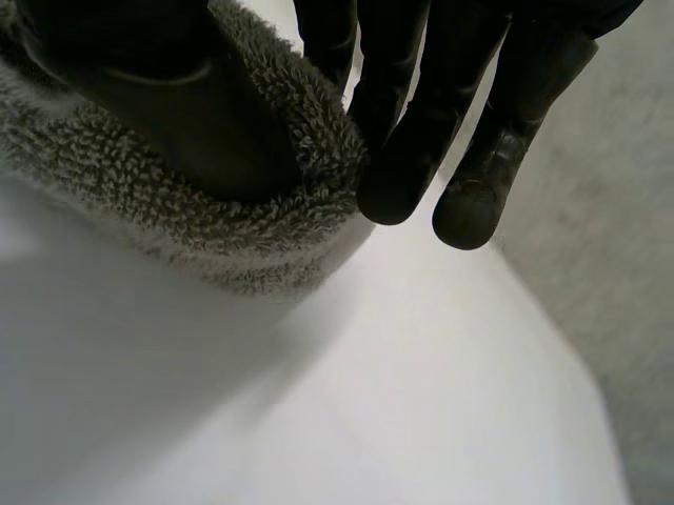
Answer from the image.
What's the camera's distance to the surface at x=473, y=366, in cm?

31.9 centimetres

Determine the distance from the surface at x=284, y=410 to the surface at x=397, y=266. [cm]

18.2 centimetres

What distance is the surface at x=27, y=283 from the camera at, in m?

0.122 metres

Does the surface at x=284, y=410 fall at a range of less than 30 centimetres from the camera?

yep

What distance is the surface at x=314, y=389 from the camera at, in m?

0.182 metres

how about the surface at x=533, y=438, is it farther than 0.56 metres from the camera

nope

